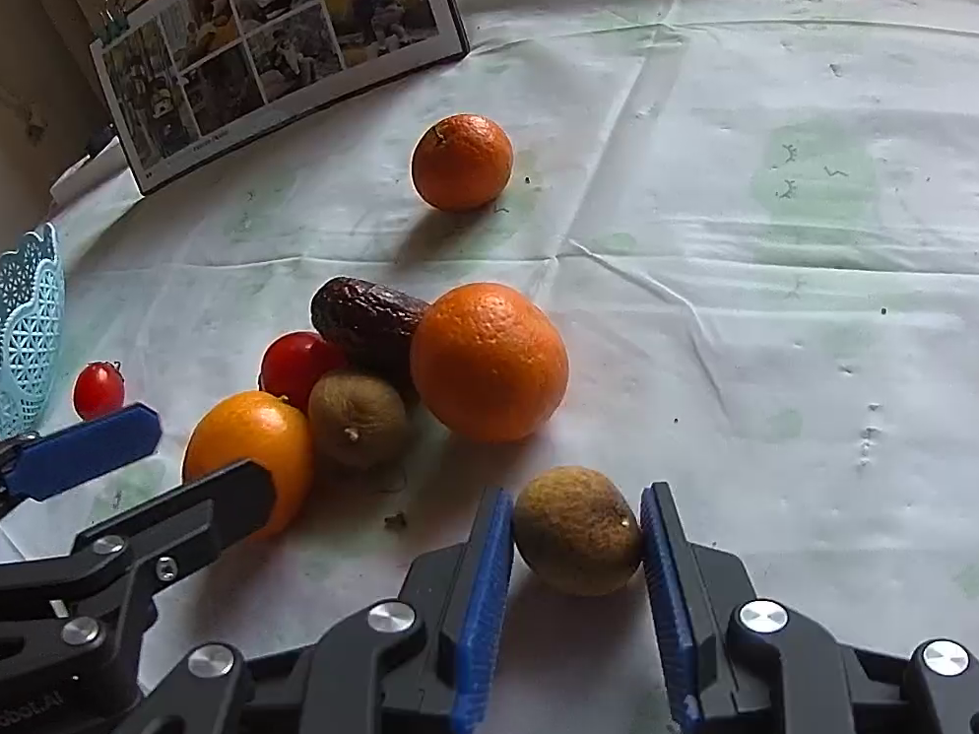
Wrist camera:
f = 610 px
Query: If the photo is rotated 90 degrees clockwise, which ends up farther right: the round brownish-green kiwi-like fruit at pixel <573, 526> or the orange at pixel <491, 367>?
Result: The orange
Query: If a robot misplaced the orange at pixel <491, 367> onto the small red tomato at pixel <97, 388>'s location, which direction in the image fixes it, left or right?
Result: Right
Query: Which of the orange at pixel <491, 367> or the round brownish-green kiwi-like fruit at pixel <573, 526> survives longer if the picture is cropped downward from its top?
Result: The round brownish-green kiwi-like fruit
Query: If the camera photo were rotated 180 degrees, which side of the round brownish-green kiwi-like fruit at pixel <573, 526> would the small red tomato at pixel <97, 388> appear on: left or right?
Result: Right
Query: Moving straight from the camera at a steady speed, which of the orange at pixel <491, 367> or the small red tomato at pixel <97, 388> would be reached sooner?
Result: The orange
